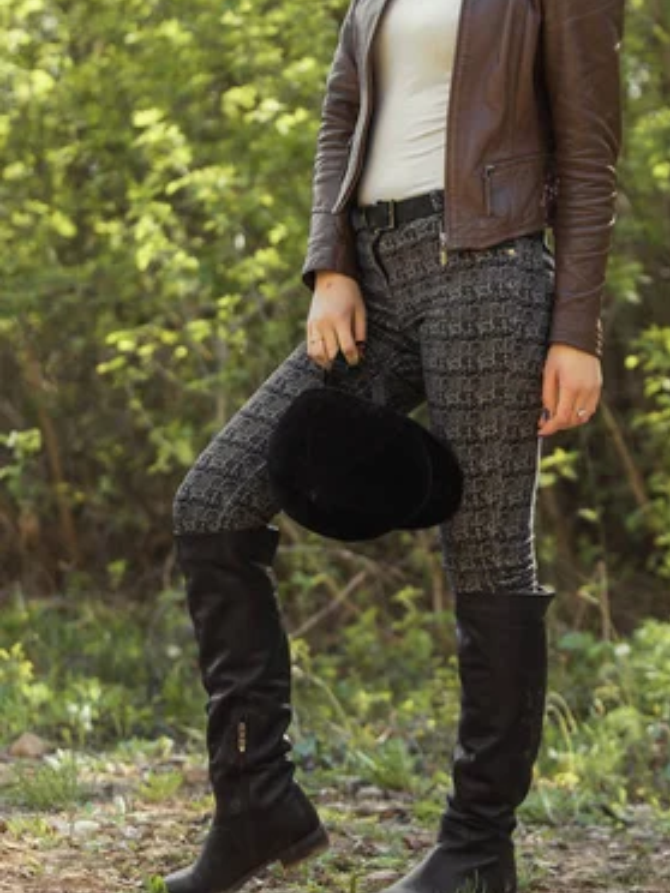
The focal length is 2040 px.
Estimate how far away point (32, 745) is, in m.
5.58
